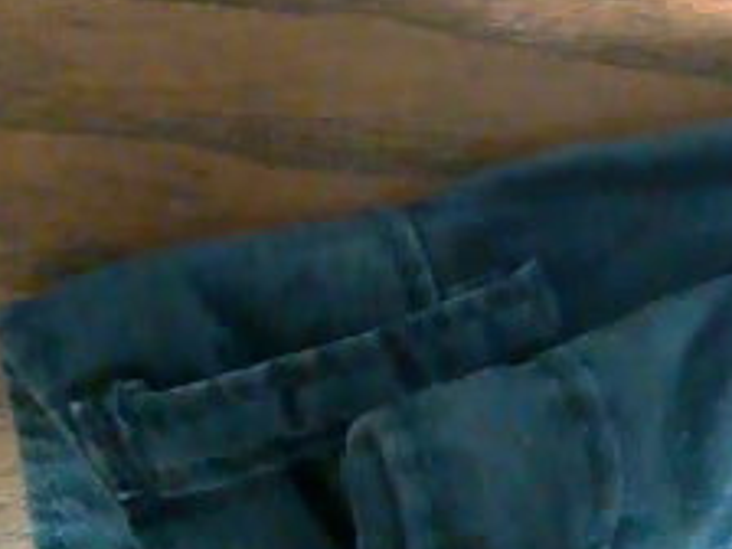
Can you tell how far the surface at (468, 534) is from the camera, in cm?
9.5 cm
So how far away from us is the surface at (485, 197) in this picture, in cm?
11.9 cm
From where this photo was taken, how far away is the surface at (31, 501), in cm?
11.6 cm
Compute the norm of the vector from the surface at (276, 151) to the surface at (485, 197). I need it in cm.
2.3 cm
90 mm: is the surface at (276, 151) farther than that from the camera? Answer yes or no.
yes
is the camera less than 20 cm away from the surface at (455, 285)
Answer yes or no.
yes
